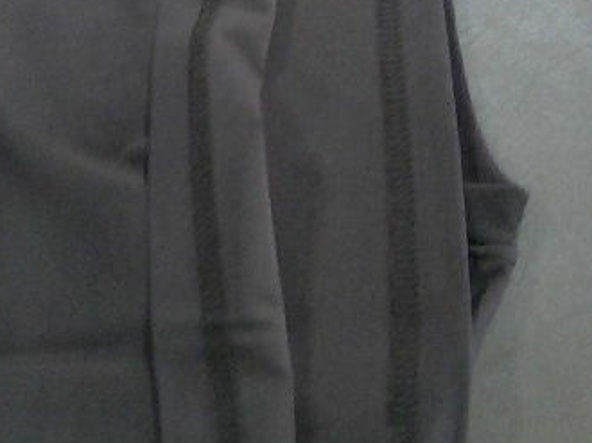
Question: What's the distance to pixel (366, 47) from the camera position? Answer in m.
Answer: Pixel (366, 47) sits about 0.261 meters away.

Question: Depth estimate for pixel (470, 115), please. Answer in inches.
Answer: The depth is 10.0 inches.

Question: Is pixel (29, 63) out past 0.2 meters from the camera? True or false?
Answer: True.

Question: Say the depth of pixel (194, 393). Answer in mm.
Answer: Somewhere near 227 millimeters.

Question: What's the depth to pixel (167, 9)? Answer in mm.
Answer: About 267 millimeters.

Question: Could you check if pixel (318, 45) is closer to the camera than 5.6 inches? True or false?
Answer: False.

